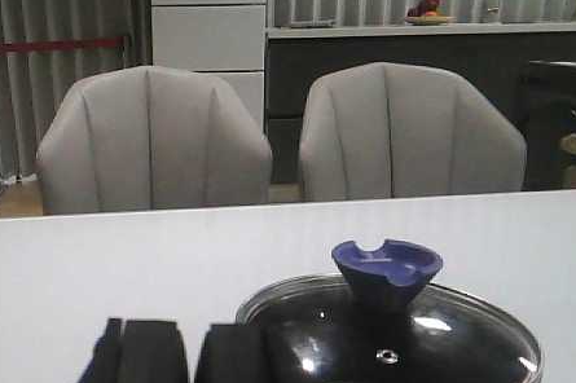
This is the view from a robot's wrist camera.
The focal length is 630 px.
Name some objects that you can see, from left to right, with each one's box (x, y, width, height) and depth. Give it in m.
1. beige chair: [38, 66, 234, 149]; 1.406 m
2. beige chair: [299, 63, 227, 138]; 1.412 m

